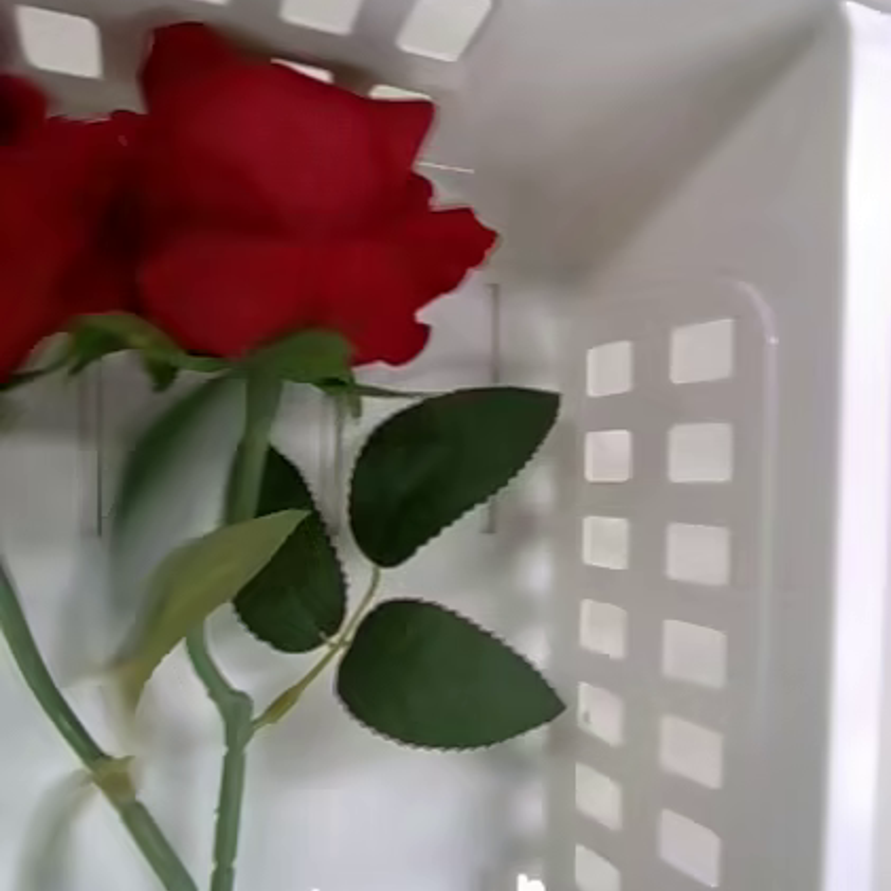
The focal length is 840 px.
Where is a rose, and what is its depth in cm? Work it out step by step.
Location: (248, 202)
Endpoints: (141, 187), (431, 200)
Size in pixels = sqrt((431 - 141)^2 + (200 - 187)^2) = 290 px
Real size: about 5.7 cm
Distance = focal length * real size / size in pixels = 840 * 5.7 / 290 = 16.5 cm
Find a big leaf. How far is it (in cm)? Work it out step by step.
Location: (407, 671)
Endpoints: (354, 638), (522, 731)
Size in pixels = sqrt((522 - 354)^2 + (731 - 638)^2) = 192 px
Real size: about 4.7 cm
Distance = focal length * real size / size in pixels = 840 * 4.7 / 192 = 20.6 cm
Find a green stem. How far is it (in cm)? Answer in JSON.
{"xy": [138, 822], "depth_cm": 21.0}
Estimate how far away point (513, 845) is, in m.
0.259
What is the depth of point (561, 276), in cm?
25.8
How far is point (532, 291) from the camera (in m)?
0.254
